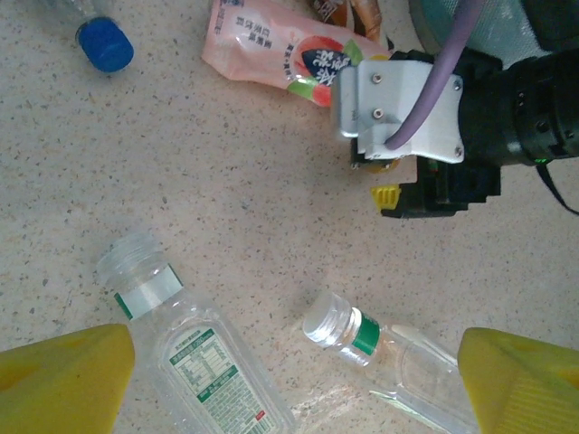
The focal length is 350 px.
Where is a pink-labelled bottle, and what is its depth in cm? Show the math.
Position in the image: (285, 50)
Edges: (283, 88), (304, 17)
Span in the image = sqrt((304 - 283)^2 + (88 - 17)^2) = 74 px
Real span: about 5.9 cm
Depth = focal length * real span / span in the image = 350 * 5.9 / 74 = 27.9 cm
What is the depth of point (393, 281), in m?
0.344
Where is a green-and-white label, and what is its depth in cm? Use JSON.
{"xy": [194, 353], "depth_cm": 20.4}
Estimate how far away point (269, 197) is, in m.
0.309
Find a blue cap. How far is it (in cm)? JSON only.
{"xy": [104, 45], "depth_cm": 23.7}
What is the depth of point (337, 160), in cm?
34.7
